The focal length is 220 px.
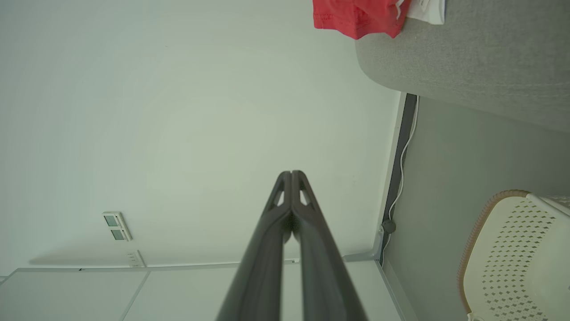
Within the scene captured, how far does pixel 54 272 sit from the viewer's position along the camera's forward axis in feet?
3.063

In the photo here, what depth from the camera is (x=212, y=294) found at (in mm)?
883

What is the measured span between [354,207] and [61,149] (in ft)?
3.836

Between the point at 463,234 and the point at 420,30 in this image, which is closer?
the point at 420,30

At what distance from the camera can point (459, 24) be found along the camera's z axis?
0.166 metres

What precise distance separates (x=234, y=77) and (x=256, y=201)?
1.669 ft

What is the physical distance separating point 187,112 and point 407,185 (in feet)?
2.735

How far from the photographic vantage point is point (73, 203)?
84.6 cm

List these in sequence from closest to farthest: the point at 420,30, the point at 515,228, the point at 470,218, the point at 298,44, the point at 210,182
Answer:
the point at 420,30
the point at 515,228
the point at 470,218
the point at 298,44
the point at 210,182

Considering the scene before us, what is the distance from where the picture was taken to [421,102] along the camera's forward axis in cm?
69.2

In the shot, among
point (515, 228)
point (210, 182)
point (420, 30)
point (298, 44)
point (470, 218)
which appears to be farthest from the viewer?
point (210, 182)

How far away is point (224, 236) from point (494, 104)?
102.8cm

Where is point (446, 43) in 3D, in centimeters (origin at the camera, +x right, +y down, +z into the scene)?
(14.2, -10.2, 18.7)

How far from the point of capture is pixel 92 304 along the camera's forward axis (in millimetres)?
828

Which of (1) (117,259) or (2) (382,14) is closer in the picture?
(2) (382,14)

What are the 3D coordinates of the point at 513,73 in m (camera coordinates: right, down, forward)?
(0.164, -0.061, 0.149)

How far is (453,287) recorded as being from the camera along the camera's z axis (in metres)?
0.624

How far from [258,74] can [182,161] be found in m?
0.432

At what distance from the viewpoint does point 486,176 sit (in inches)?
19.61

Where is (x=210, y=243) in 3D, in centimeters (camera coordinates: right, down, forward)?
(-35.0, 39.7, 103.6)

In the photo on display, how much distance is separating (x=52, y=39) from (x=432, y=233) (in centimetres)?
127.6

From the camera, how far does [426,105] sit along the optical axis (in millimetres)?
671

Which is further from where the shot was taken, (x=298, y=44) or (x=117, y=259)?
(x=117, y=259)
